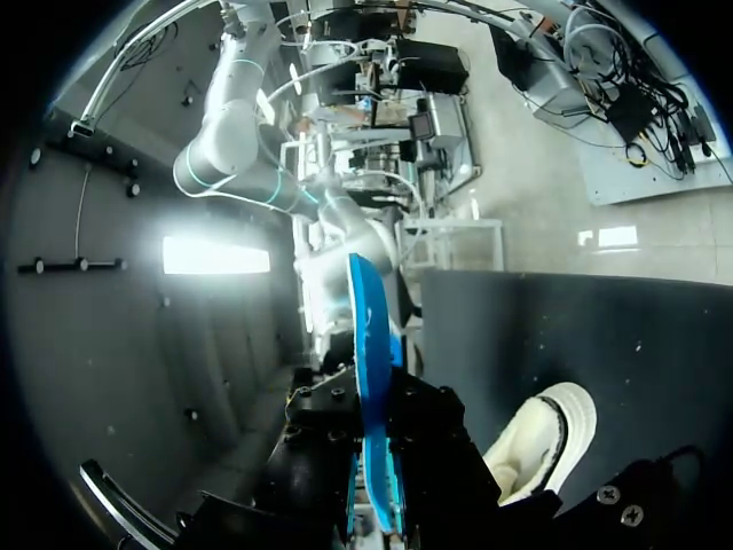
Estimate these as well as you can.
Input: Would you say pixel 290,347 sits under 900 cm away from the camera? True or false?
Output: true
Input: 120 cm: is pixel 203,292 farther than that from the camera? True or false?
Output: true
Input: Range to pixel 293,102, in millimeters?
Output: Pixel 293,102 sits about 3970 mm away.
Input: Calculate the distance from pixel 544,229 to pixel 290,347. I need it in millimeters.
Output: Around 5611 mm, point to point.
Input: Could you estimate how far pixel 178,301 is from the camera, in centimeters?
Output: 220.8 cm or so.
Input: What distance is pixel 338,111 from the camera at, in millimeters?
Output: Its depth is about 1806 mm.
